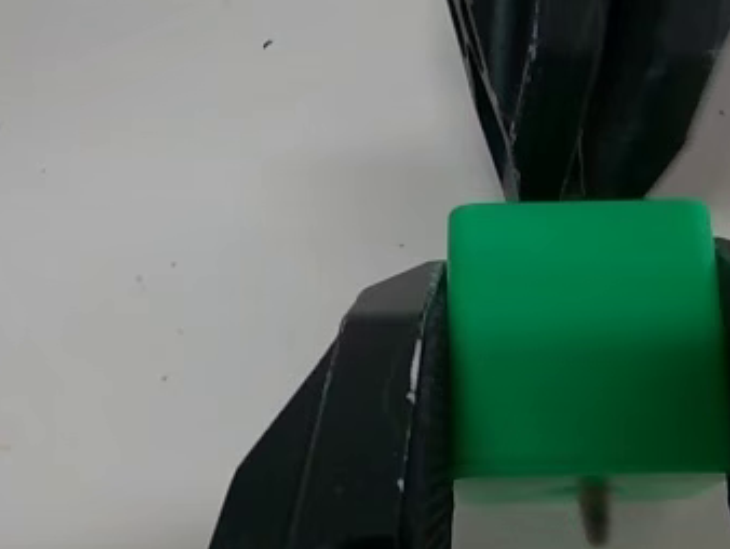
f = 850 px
The z-distance from the camera to the green block at (x=586, y=340) is 0.080 metres.
From the camera's viewpoint, the farther of the point at (x=14, y=329) and the point at (x=629, y=346) is the point at (x=14, y=329).
The camera sees the point at (x=348, y=362) at a depth of 0.073 metres.
Between the point at (x=348, y=362) and the green block at (x=586, y=340), the distance is 0.024 metres.
From the viewpoint of this photo, the point at (x=391, y=50) is 0.125 metres away.
Measured from the camera, the point at (x=247, y=139) is 0.124 metres away.
